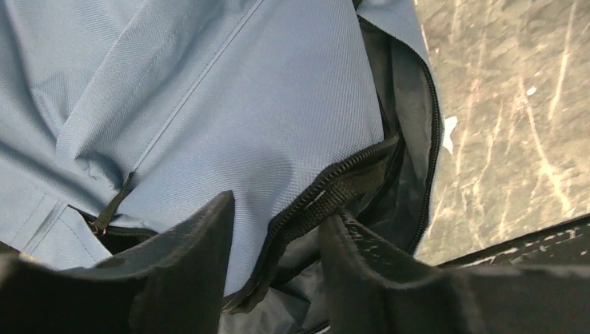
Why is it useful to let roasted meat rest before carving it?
Resting helps the meat hold on to its juices, so less liquid runs out when it is cut.
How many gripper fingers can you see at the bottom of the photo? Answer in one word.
Two
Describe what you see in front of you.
A fabric item that looks like a bag lies crumpled on a scuffed, worn surface, with its zipped opening partly undone and a dark lining showing. Blurry dark gripper fingers reach in from the bottom of the view.
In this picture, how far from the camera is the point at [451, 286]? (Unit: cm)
3.8 centimetres.
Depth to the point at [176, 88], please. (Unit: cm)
23.8 centimetres.
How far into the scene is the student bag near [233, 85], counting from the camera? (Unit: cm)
22.6 centimetres.
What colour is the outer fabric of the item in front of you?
Light greyish blue
